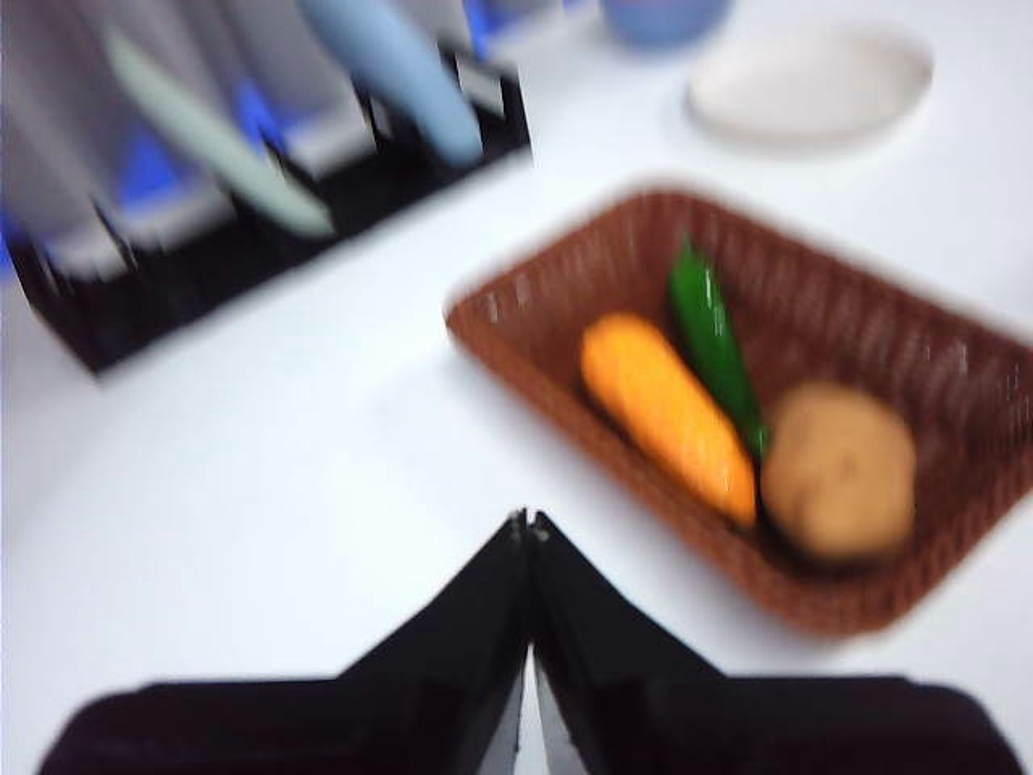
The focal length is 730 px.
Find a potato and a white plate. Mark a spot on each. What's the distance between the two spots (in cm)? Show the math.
Potato: at (836, 475), depth ~ 31.1 cm
White plate: at (833, 84), depth ~ 63.7 cm
Difference in the image plane ~ 32.8 cm
Depth difference = 63.7 - 31.1 = 32.6 cm
Straight-line distance = sqrt(difference in the image plane**2 + depth difference**2) = sqrt(32.8**2 + 32.6**2) = 46.2 cm
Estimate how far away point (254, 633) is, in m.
0.386
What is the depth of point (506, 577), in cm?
10.3
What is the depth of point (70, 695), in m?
0.380
